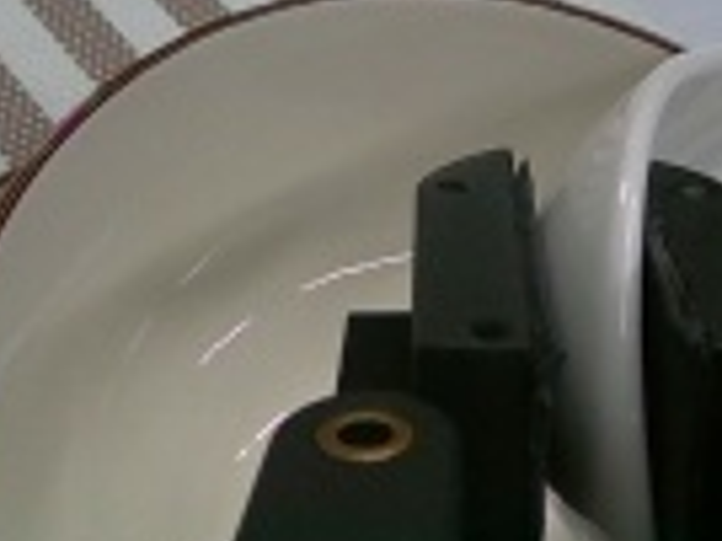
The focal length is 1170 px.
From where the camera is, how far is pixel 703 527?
7.8 cm

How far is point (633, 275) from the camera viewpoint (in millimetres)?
88

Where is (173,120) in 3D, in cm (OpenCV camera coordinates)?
(-2.1, -1.8, 13.7)

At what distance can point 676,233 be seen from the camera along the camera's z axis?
8.9 cm

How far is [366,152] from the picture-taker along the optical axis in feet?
0.527

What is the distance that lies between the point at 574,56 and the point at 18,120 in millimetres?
110

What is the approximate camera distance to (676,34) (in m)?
0.261

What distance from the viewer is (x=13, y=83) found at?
221 mm

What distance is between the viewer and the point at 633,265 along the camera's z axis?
0.290ft

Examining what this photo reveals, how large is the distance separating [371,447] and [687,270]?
28mm

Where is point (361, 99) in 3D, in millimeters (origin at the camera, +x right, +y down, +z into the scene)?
(0, -23, 154)

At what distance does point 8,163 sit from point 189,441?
67 mm

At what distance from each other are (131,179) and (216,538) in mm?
62

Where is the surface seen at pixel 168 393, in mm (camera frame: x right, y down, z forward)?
(-28, 18, 175)

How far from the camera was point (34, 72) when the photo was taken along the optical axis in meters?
0.223

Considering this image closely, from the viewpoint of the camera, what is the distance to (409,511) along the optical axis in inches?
2.59
